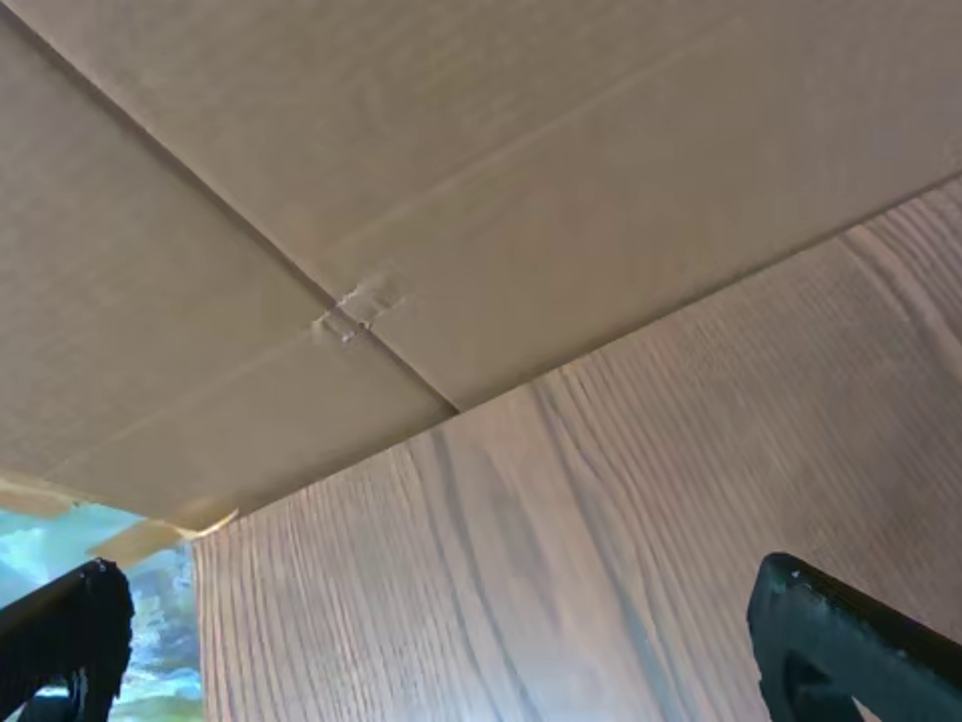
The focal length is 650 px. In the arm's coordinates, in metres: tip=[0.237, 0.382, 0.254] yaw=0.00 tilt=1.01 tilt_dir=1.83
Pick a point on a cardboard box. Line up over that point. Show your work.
Cardboard box: at (281, 201)
Where the gripper would land: (630, 680)
Error right in the picture ≈ -0.089 m
Error up in the picture ≈ 0.163 m
Picture right, in the arm's axes = (cos(yaw), sin(yaw)) = (cos(0.00), sin(0.00)) = (1.000, 0.000)
Picture up, in the arm's axes = (-sin(yaw), cos(yaw)) = (0.000, 1.000)
Move = error right · picture right + error up · picture up = -0.089 · (1.000, 0.000) + 0.163 · (0.000, 1.000) = (-0.089, 0.163) m
New position = tip + move = (0.237, 0.382) + (-0.089, 0.163) = (0.148, 0.545) m
Length of the move = √((-0.089)² + 0.163²) = 0.186 m
Lined up to begin with (within 0.02 m)? 0.186 ≥ 0.02, so no
